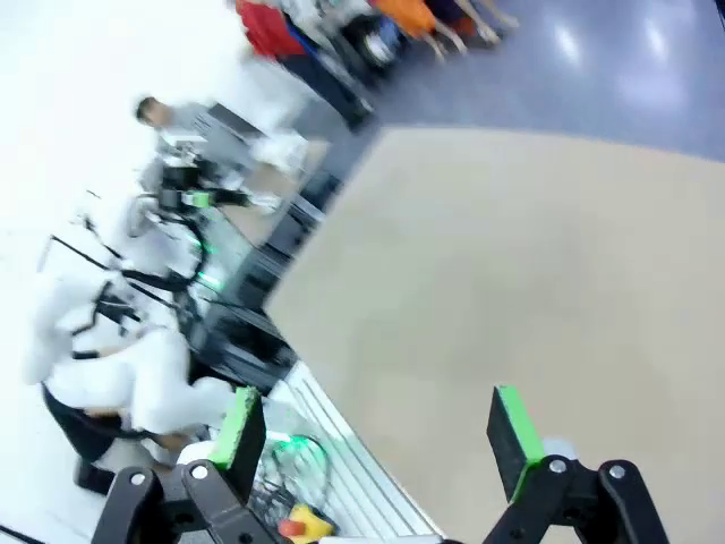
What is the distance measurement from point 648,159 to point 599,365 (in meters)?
0.307

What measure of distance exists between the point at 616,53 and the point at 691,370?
7.274 ft

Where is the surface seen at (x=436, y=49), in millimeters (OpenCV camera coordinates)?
(607, -1950, 3064)

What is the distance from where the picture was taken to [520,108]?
2100 mm

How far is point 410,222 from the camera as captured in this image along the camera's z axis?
31.08 inches

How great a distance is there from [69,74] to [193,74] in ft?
4.001

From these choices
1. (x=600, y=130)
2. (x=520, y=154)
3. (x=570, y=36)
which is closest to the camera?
(x=520, y=154)

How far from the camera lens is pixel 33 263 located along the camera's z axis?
2978 millimetres

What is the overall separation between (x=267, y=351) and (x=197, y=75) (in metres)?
2.711

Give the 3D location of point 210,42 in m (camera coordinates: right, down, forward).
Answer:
(-1.448, -2.214, 3.196)

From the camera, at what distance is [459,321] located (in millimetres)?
589

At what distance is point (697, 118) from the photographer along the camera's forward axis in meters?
1.237

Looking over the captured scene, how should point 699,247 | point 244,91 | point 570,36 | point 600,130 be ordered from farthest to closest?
point 244,91 → point 570,36 → point 600,130 → point 699,247

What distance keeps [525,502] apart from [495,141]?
747 mm

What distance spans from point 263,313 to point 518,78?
208.2 cm

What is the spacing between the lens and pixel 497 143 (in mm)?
716

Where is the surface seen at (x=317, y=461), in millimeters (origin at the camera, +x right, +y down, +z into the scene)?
(-107, 411, 860)

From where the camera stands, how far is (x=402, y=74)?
356.1cm

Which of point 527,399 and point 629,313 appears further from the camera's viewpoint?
point 527,399

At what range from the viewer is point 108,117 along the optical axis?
119.15 inches

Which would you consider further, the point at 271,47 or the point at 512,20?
the point at 271,47

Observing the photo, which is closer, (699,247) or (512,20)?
(699,247)

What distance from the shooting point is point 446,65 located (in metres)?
3.006
